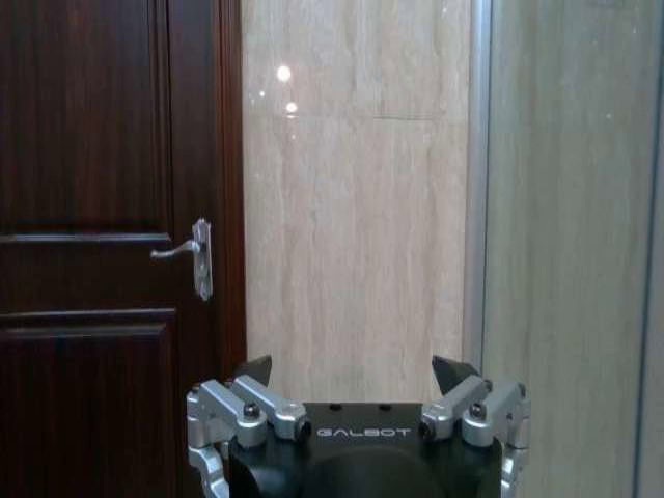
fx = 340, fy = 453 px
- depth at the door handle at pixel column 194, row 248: 80.6 centimeters
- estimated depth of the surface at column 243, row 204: 72.0 centimeters
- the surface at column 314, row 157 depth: 75.0 centimeters
